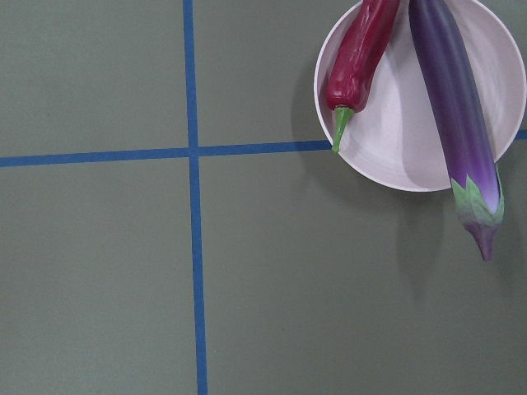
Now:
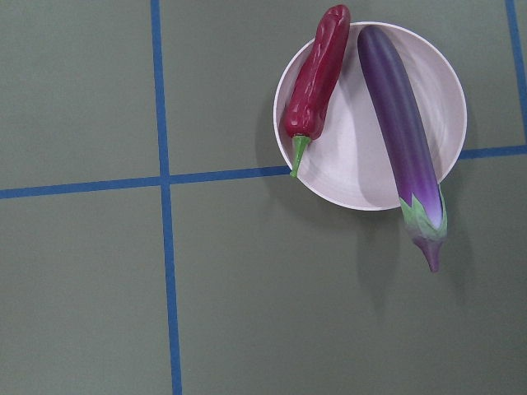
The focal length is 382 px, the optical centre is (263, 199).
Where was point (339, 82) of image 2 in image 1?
[386, 50]
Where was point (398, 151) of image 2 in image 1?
[451, 127]
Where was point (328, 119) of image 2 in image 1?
[373, 91]
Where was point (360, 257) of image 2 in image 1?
[400, 241]
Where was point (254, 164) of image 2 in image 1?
[289, 137]
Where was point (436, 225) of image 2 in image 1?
[493, 210]
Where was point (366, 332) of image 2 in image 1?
[402, 320]
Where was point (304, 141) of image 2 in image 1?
[347, 114]
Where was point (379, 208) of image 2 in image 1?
[425, 189]
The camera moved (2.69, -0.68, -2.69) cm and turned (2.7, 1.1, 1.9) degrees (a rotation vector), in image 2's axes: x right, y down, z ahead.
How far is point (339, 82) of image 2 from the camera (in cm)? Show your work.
In image 1: (386, 50)
Lens distortion: small
Without the rotation = (386, 50) rotated by (-2.7, -1.1, -1.9) degrees = (371, 67)
Shift in x = 371 - 339 = 32 px
Pixels from centre = 371 - 263 = 108 px
Depth = (focal length * move right - pixels from centre * move ahead) / shift = (382 * 2.69 - 108 * (-2.69)) / 32 = (1027.58 - (-290.52)) / 32 = 1318.1 / 32 = 41.2 cm
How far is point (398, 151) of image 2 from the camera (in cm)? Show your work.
In image 1: (451, 127)
Lens distortion: small
Without the rotation = (451, 127) rotated by (-2.7, -1.1, -1.9) degrees = (438, 140)
Shift in x = 438 - 398 = 40 px
Pixels from centre = 438 - 263 = 175 px
Depth = (focal length * move right - pixels from centre * move ahead) / shift = (382 * 2.69 - 175 * (-2.69)) / 40 = (1027.58 - (-470.75)) / 40 = 1498.33 / 40 = 37.5 cm
